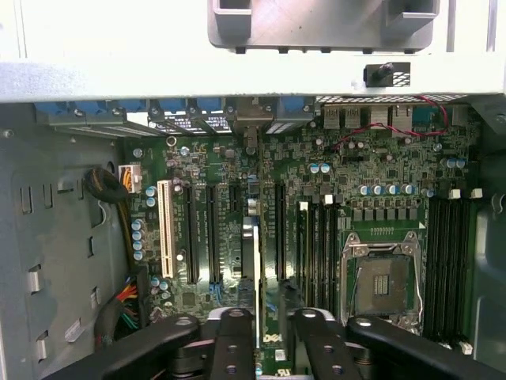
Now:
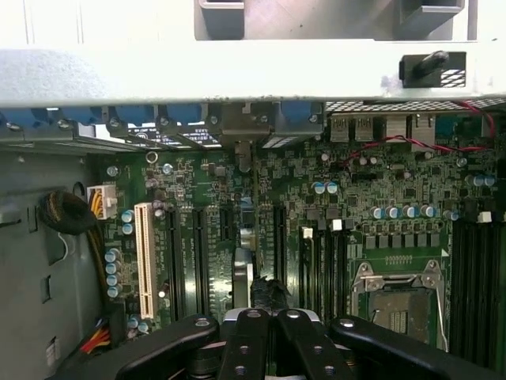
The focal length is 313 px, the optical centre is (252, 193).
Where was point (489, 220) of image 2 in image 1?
[458, 196]
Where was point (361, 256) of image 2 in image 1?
[350, 228]
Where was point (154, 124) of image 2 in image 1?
[184, 112]
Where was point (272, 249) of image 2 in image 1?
[273, 221]
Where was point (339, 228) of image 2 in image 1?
[330, 202]
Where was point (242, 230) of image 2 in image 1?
[249, 200]
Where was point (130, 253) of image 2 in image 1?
[152, 223]
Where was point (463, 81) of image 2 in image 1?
[408, 83]
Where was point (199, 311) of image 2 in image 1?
[211, 273]
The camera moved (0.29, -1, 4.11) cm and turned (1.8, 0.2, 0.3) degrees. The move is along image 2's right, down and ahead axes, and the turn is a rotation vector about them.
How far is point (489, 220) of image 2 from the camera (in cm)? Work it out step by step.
Same point in image 1: (458, 196)
Lens distortion: small
Corrected for the turn = (458, 196) rotated by (-1.8, -0.2, -0.3) degrees = (457, 205)
Shift in x = 457 - 489 = -32 px
Pixels from centre = 457 - 252 = 205 px
Depth = (focal length * move right - pixels from centre * move ahead) / shift = (313 * 0.29 - 205 * 4.11) / (-32) = (90.77 - 842.55) / (-32) = -751.78 / (-32) = 23.5 cm
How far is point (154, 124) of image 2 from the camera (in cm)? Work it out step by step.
Same point in image 1: (184, 112)
Lens distortion: small
Corrected for the turn = (184, 112) rotated by (-1.8, -0.2, -0.3) degrees = (183, 123)
Shift in x = 183 - 154 = 29 px
Pixels from centre = 183 - 252 = -69 px
Depth = (focal length * move right - pixels from centre * move ahead) / shift = (313 * 0.29 - (-69) * 4.11) / 29 = (90.77 - (-283.59)) / 29 = 374.36 / 29 = 12.9 cm
